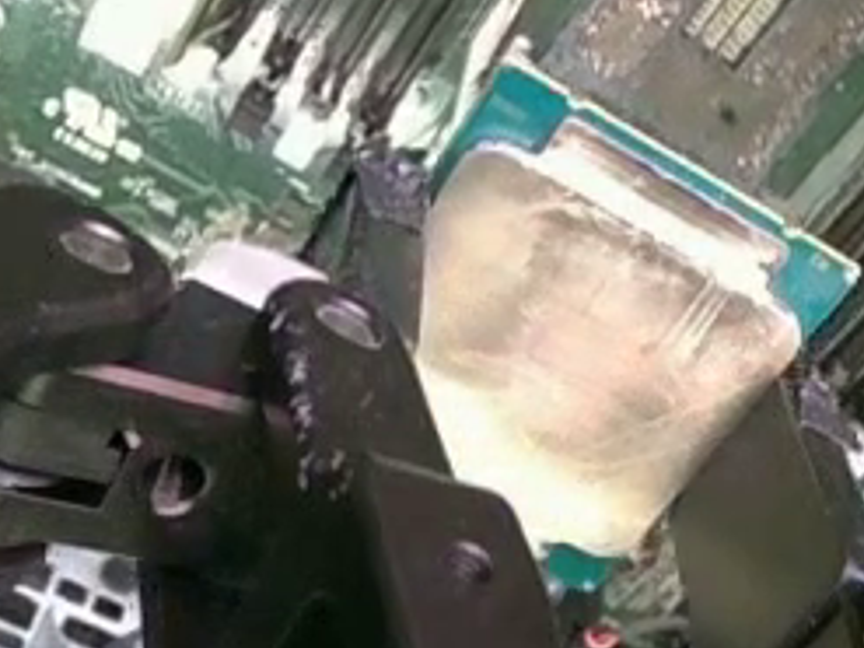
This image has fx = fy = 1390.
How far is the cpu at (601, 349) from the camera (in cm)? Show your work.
Real size ≈ 3.8 cm
Opposite edges: (425, 235), (721, 428)
Size in pixels = √((721 − 425)² + (428 − 235)²) = 353 px
Depth = focal length × real size / size in pixels = 1390 × 3.8 / 353 = 15.0 cm
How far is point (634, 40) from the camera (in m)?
0.259
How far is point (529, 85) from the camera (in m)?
0.134
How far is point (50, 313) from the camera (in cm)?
9.5
